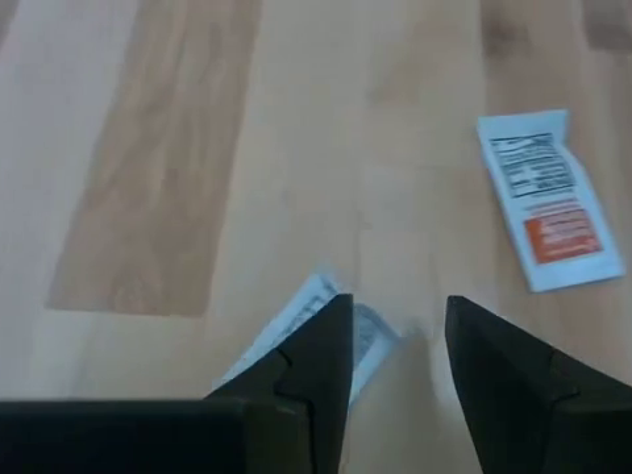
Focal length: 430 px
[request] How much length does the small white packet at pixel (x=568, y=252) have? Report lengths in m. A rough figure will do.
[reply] About 0.06 m
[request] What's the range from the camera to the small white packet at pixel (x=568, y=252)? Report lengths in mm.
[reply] About 137 mm
